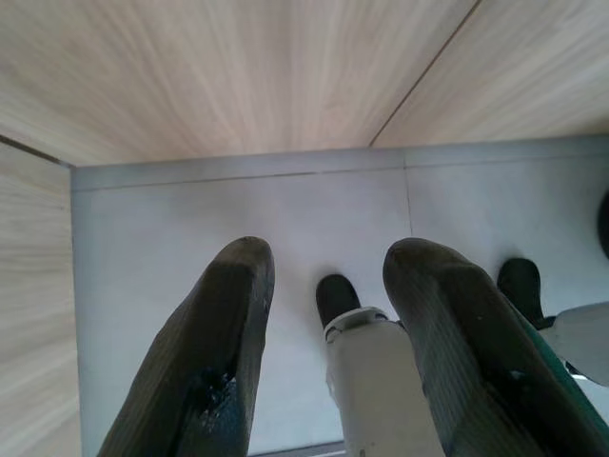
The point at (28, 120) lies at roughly 429 millimeters from the camera.
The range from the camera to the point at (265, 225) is 656 millimeters.
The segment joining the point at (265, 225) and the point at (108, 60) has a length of 378 millimeters.
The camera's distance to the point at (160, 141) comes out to 546 millimeters.
